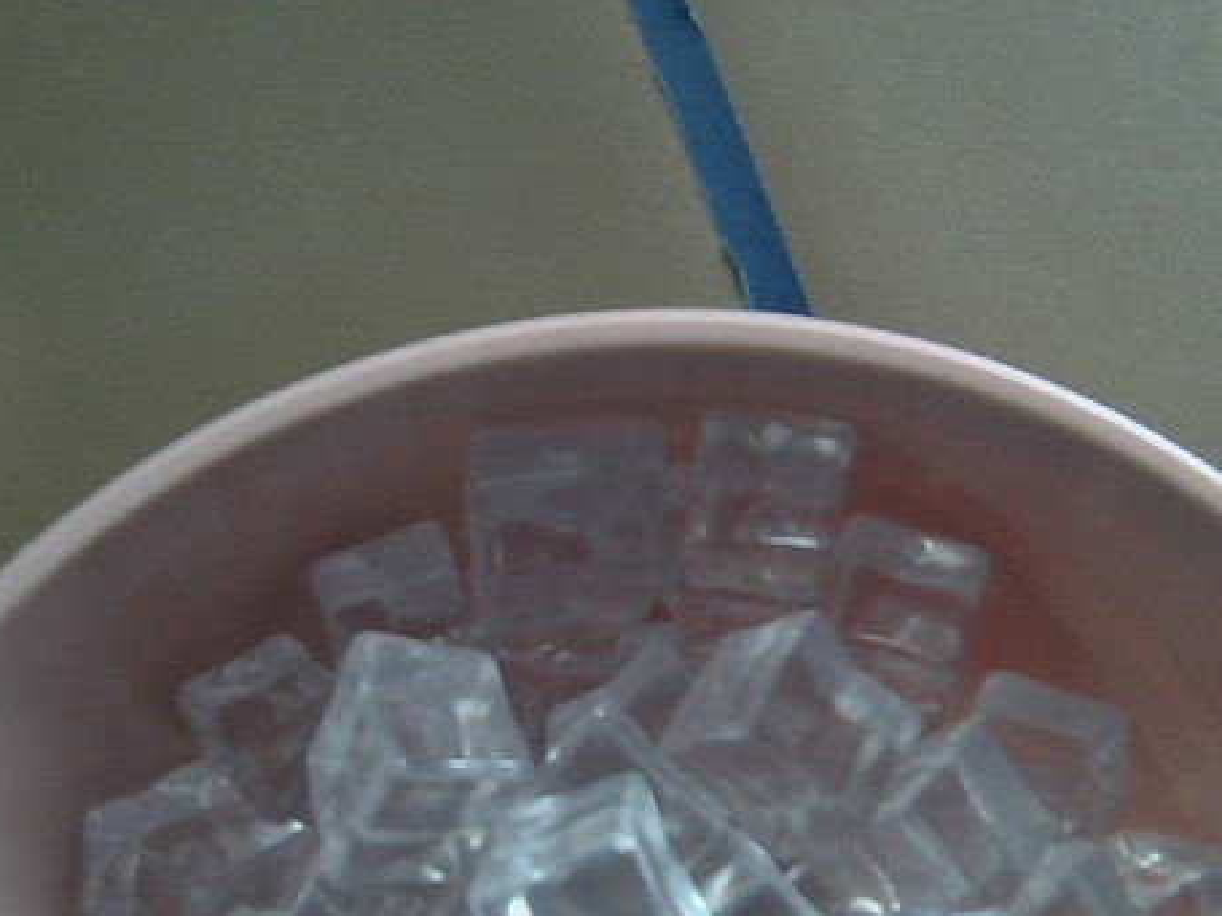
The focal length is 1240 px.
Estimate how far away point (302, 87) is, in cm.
21.2
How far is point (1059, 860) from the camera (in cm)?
16.1
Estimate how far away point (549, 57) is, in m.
0.212
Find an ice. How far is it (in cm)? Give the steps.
Pixel: (251, 707)
Opposite edges: (222, 773), (327, 669)
Size in pixels = sqrt((327 - 222)**2 + (773 - 669)**2) = 148 px
Physical size ~ 2.1 cm
Distance from the camera = focal length * physical size / size in pixels = 1240 * 2.1 / 148 = 17.6 cm
